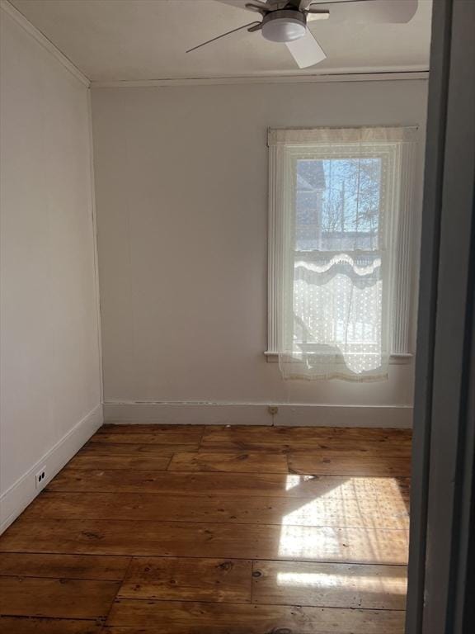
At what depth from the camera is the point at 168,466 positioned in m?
2.64

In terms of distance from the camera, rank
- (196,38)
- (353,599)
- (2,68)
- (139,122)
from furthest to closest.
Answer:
(139,122), (196,38), (2,68), (353,599)

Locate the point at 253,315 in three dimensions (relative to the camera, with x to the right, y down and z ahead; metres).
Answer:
(0.13, -0.01, 3.20)

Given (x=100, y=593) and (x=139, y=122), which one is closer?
(x=100, y=593)

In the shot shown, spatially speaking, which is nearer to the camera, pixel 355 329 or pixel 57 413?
pixel 57 413

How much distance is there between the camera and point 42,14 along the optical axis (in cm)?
219

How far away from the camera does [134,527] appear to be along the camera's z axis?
6.73ft

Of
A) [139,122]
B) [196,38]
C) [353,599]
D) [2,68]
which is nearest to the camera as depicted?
[353,599]

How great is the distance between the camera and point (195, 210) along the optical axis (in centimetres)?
312

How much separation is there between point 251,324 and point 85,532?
179 cm

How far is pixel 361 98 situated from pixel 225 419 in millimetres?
2655

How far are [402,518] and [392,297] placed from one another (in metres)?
1.55

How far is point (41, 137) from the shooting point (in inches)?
94.3

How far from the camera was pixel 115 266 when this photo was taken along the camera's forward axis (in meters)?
3.21

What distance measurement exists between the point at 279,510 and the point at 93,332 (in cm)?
191

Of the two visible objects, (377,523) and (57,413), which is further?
(57,413)

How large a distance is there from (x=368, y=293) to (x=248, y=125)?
1549 mm

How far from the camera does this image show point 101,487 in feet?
7.94

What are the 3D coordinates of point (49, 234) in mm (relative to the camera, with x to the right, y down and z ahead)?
(-1153, -502, 2482)

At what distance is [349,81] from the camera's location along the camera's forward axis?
2959 millimetres

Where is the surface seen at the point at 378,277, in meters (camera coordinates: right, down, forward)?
(1.05, -0.29, 3.04)

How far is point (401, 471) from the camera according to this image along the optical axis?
2578 mm

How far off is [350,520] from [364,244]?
1.87 m
